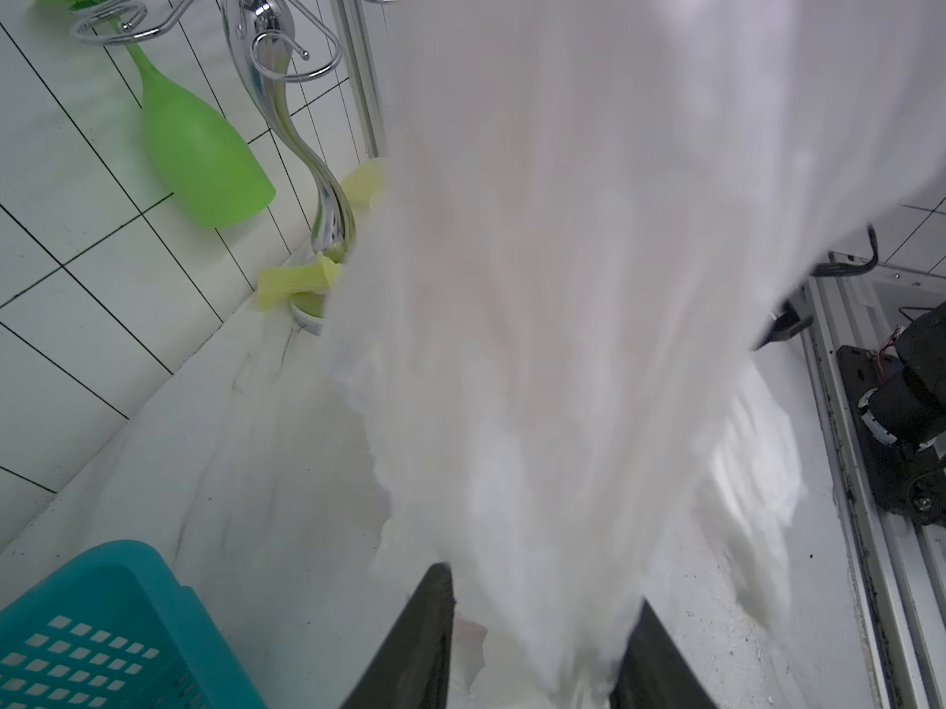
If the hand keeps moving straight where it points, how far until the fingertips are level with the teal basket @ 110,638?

3.4 inches

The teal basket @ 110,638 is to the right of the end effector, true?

no

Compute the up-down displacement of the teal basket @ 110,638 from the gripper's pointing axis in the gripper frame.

down: 6.8 inches

